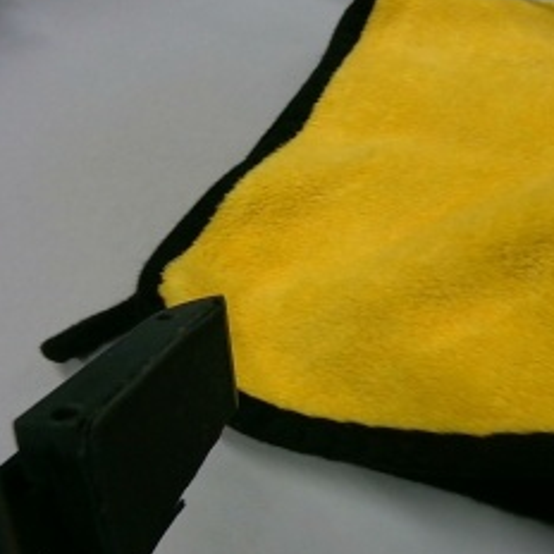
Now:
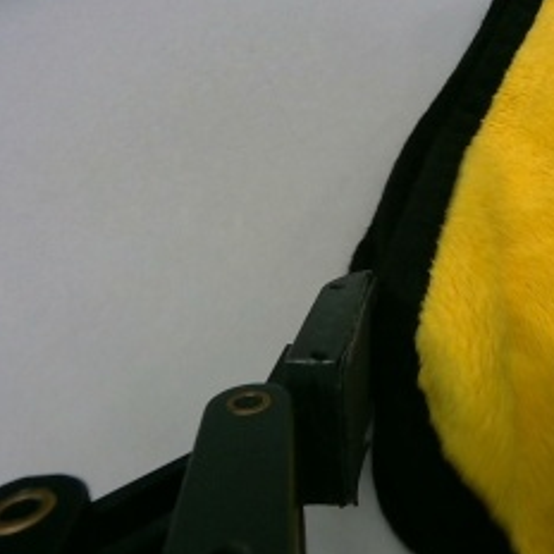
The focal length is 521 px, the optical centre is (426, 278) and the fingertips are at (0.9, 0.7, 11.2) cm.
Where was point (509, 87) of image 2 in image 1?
[328, 96]
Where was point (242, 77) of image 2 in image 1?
[147, 122]
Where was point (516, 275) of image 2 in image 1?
[319, 215]
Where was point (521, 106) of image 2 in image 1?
[337, 108]
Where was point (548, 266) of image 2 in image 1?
[346, 205]
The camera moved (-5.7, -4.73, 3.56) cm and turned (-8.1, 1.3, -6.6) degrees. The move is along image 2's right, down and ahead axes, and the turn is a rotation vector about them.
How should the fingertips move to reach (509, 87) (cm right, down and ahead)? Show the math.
Same point in image 1: (328, 96)
Lens distortion: small
Without the rotation = (328, 96) rotated by (8.1, -1.3, 6.6) degrees = (337, -4)
Parallax in x = 337 - 509 = -172 px
Pixels from centre = 337 - 426 = -89 px
Depth = (focal length × move right - pixels from centre × move ahead) / parallax = (521 × (-5.7) - (-89) × 3.56) / (-172) = (-2969.7 - (-316.84)) / (-172) = -2652.86 / (-172) = 15.4 cm
Right of the camera = (x - centre x) × depth / focal length = (509 - 426) × 15.4 / 521 = 2.5 cm
Down from the camera = (y - centre y) × depth / focal length = (87 - 278) × 15.4 / 521 = -5.6 cm
From the fingertips = (right, down, depth) - fingertips = (2.5, -5.6, 15.4) - (0.9, 0.7, 11.2) = (1.6, -6.3, 4.2) cm
If I closed now, would that point be between the fingertips? no
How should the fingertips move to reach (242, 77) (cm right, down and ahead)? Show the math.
Same point in image 1: (147, 122)
Lens distortion: small
Without the rotation = (147, 122) rotated by (8.1, -1.3, 6.6) degrees = (140, 0)
Parallax in x = 140 - 242 = -102 px
Pixels from centre = 140 - 426 = -286 px
Depth = (focal length × move right - pixels from centre × move ahead) / parallax = (521 × (-5.7) - (-286) × 3.56) / (-102) = (-2969.7 - (-1018.16)) / (-102) = -1951.54 / (-102) = 19.1 cm
Right of the camera = (x - centre x) × depth / focal length = (242 - 426) × 19.1 / 521 = -6.7 cm
Down from the camera = (y - centre y) × depth / focal length = (77 - 278) × 19.1 / 521 = -7.4 cm
From the fingertips = (right, down, depth) - fingertips = (-6.7, -7.4, 19.1) - (0.9, 0.7, 11.2) = (-7.6, -8.1, 7.9) cm
If I closed now, would that point be between the fingertips? no
